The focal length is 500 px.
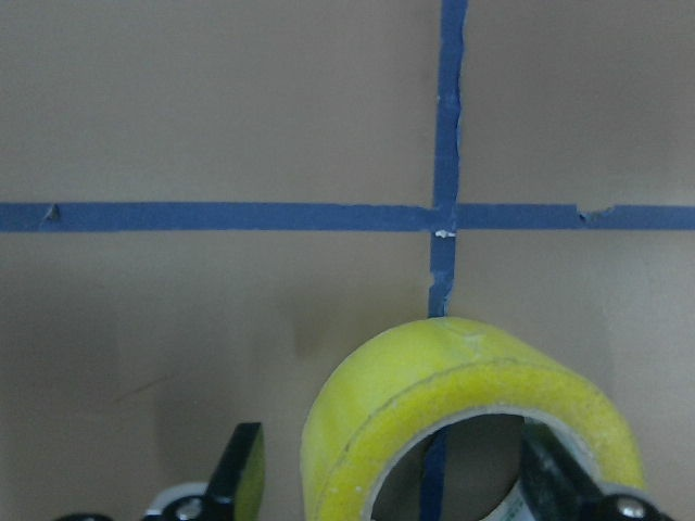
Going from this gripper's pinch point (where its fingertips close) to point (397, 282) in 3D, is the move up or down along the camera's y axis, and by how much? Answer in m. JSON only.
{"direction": "up", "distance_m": 0.050}

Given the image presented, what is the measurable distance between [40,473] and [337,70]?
0.595ft

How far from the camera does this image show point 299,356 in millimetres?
191

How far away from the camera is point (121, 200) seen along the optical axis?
6.85 inches

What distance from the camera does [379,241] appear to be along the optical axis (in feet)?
0.621

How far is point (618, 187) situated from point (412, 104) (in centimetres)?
9.0

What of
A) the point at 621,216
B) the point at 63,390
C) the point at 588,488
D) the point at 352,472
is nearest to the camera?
the point at 588,488

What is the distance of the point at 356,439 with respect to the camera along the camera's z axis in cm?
14.6

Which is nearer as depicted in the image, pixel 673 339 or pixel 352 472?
pixel 352 472

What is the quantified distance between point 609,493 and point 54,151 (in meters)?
0.189

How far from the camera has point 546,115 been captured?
192 mm

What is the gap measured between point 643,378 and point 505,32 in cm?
15.4

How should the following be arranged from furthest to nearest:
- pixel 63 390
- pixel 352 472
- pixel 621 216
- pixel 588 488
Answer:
pixel 621 216 → pixel 63 390 → pixel 352 472 → pixel 588 488

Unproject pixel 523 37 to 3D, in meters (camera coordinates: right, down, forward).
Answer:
(0.064, -0.084, 0.187)

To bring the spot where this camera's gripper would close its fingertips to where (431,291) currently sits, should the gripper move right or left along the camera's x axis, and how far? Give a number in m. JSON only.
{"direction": "right", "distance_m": 0.019}

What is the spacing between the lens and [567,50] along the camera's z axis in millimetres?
190

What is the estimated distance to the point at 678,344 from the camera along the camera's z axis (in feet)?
0.707

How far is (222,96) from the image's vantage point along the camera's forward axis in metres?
0.174

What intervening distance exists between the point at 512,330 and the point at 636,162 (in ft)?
0.274

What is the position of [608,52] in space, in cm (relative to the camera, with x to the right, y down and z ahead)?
(9.9, -8.1, 19.3)

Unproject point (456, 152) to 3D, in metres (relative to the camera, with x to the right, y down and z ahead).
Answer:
(0.040, -0.041, 0.189)

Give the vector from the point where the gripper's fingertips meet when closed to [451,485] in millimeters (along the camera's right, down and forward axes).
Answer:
(29, 35, 47)

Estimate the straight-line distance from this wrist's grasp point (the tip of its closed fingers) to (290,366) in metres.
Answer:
0.050

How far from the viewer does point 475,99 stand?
0.187 meters

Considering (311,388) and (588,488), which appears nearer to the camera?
(588,488)

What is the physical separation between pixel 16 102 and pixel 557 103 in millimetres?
191
